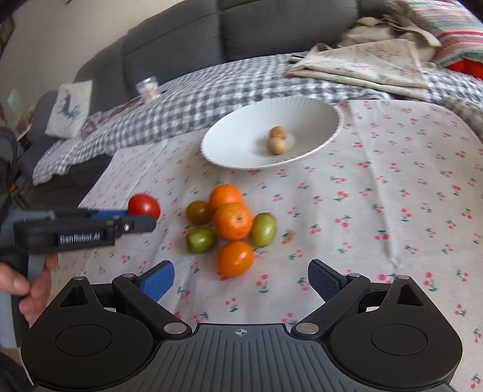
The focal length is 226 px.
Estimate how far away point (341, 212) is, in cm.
22.3
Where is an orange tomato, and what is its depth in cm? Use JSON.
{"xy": [235, 258], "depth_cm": 20.2}
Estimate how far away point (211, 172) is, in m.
0.342
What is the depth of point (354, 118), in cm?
32.9
